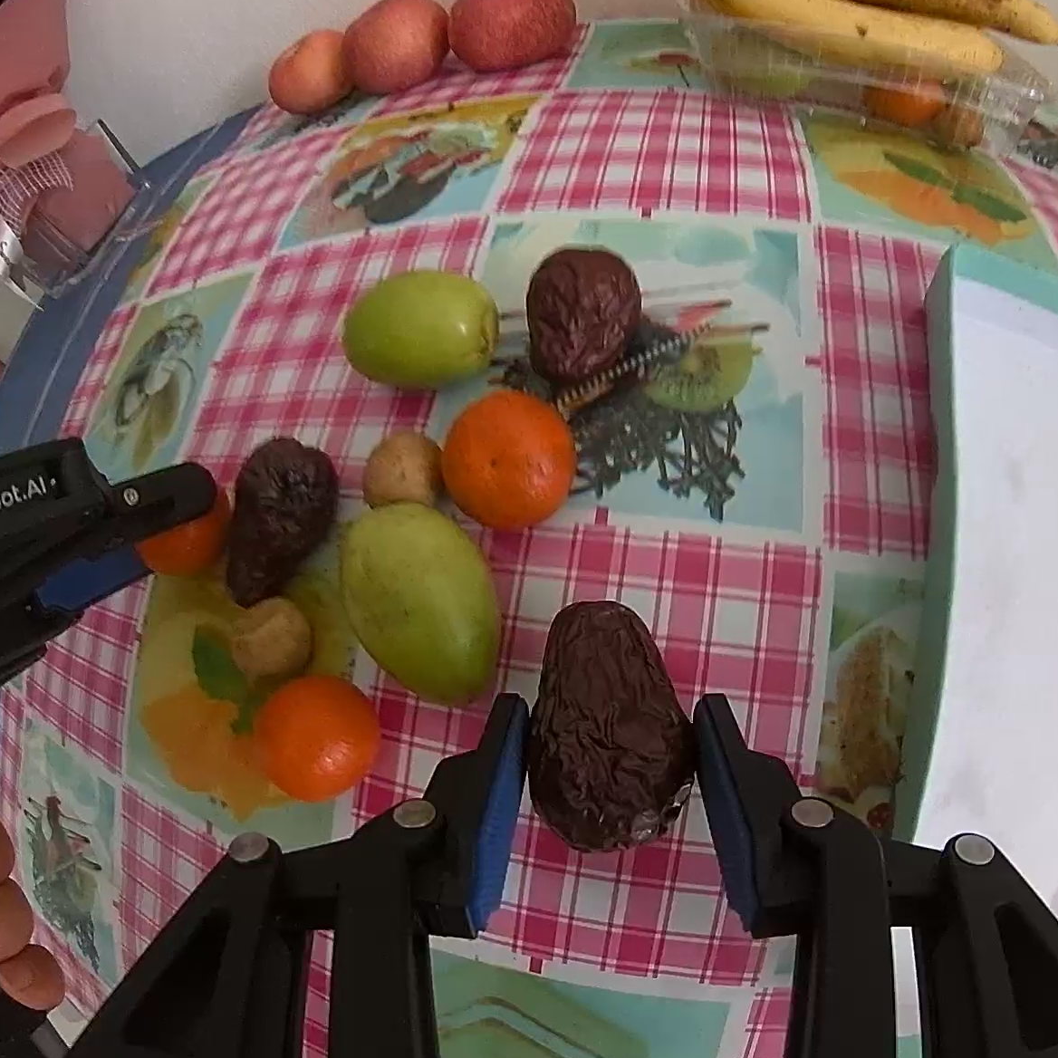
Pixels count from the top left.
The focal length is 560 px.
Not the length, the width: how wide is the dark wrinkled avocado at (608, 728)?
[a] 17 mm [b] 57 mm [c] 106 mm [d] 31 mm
d

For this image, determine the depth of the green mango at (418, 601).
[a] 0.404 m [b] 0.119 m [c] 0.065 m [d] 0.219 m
b

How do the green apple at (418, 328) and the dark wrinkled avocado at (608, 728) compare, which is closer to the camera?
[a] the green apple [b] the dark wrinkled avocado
b

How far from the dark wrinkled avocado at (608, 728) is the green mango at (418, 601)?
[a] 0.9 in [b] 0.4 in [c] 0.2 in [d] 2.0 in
d

